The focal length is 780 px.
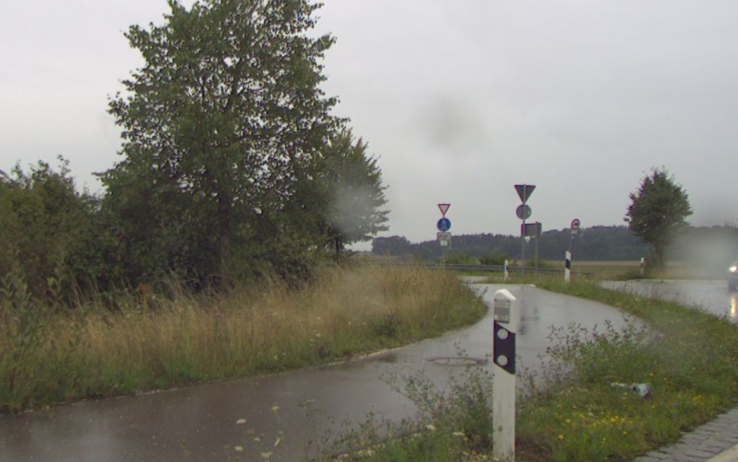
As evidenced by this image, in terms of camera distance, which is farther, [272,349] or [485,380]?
[272,349]

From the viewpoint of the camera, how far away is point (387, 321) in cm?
1063

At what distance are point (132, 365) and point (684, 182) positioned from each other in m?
46.3

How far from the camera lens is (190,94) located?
11.6 metres

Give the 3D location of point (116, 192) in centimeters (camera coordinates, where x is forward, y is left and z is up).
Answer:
(1282, 428, 64)

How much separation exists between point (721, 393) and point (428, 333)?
4216 mm

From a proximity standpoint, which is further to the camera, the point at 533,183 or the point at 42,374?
the point at 533,183

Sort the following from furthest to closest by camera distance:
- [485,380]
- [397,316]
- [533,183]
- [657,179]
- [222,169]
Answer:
1. [657,179]
2. [533,183]
3. [222,169]
4. [397,316]
5. [485,380]

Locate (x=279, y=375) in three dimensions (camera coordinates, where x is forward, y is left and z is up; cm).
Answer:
(797, 92, -143)

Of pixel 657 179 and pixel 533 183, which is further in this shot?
pixel 657 179

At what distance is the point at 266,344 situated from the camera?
8.30 meters

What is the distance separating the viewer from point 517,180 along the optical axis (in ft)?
109

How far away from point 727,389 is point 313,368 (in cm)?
384

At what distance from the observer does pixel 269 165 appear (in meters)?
14.6

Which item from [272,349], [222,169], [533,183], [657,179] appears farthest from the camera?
[657,179]

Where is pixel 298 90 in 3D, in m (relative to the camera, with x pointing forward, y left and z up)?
(13.39, 1.22, 2.30)

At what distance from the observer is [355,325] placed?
1057 centimetres

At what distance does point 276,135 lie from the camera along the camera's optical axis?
45.7 feet

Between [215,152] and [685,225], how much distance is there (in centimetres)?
4172

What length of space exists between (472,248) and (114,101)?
162 ft

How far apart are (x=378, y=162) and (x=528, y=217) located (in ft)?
21.2

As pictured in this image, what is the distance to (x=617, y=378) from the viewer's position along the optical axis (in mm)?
7675

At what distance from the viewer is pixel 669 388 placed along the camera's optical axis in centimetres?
736
